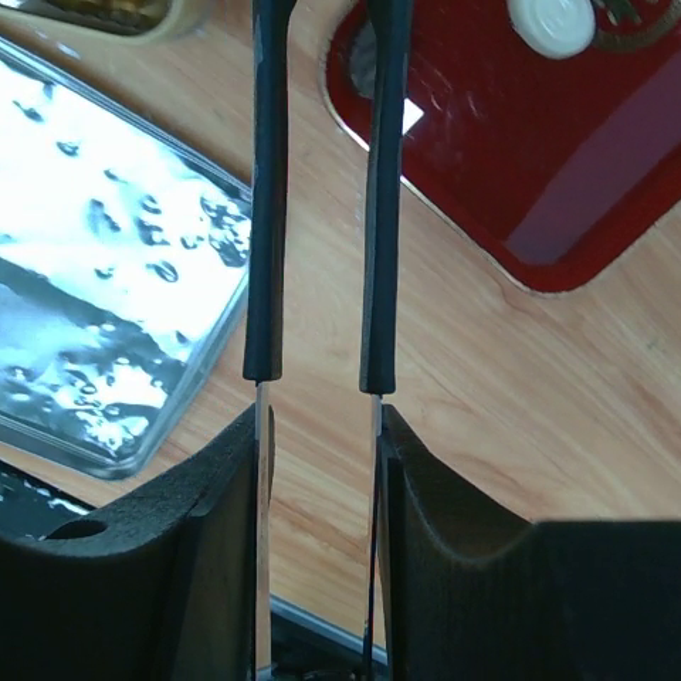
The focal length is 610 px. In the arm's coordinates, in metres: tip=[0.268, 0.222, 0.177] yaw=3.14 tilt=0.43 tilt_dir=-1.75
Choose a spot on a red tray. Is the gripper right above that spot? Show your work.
Red tray: pixel (558, 149)
Spot straight below the gripper: (308, 235)
Error right in the image: about 0.115 m
Error up in the image: about 0.039 m
Image right, in the arm's axes = (cos(yaw), sin(yaw)) = (cos(3.14), sin(3.14)) = (-1.000, 0.002)
Image up, in the arm's axes = (-sin(yaw), cos(yaw)) = (-0.002, -1.000)
Move = error right * image right + error up * image up = 0.115 * (-1.000, 0.002) + 0.039 * (-0.002, -1.000) = (-0.115, -0.039) m
New position = tip + move = (0.268, 0.222) + (-0.115, -0.039) = (0.153, 0.183) m
Length of the move = sqrt((-0.115)^2 + (-0.039)^2) = 0.121 m
Lined up (within 0.02 m)? 0.121 >= 0.02, so no
